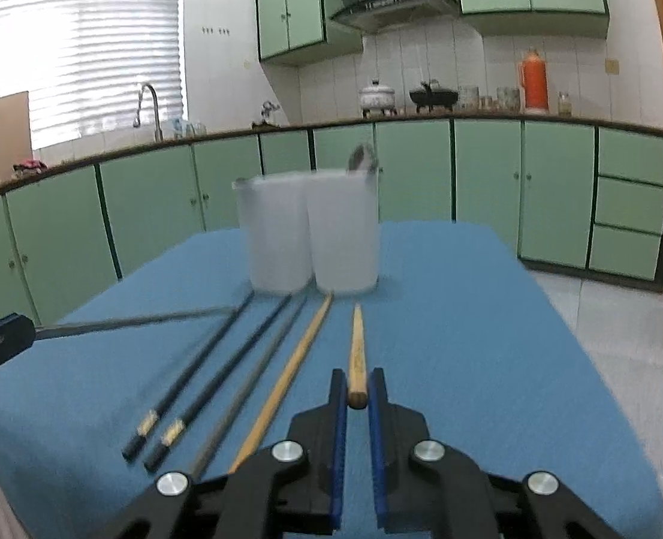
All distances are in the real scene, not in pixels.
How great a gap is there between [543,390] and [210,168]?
5.763ft

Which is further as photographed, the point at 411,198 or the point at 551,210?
the point at 411,198

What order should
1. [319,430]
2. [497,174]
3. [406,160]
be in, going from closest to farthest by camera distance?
1. [319,430]
2. [497,174]
3. [406,160]

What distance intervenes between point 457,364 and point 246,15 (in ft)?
9.44

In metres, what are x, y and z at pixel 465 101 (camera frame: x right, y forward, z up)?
(0.673, 1.674, 0.882)

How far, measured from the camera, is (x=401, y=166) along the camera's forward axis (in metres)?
1.93

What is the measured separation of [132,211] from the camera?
1.42 m

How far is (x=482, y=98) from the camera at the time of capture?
1.68 m

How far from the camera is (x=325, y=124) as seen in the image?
2142 millimetres

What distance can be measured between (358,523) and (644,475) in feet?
0.51

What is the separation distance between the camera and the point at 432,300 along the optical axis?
1.123ft

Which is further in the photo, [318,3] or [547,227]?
[318,3]

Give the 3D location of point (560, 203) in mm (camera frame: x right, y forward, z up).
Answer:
(1053, 1453, 324)

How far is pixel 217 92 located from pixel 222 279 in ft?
7.29

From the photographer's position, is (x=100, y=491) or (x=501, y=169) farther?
(x=501, y=169)

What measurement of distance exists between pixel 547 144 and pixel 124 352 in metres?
1.74

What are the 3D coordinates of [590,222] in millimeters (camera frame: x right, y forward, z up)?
(1182, 1381, 239)

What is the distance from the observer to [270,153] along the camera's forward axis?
200.3 centimetres

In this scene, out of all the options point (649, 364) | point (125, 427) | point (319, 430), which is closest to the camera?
point (319, 430)

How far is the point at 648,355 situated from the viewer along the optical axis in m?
0.88

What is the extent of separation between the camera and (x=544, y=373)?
0.22m

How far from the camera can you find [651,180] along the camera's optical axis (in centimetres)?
112.2

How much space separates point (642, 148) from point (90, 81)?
276.2 cm
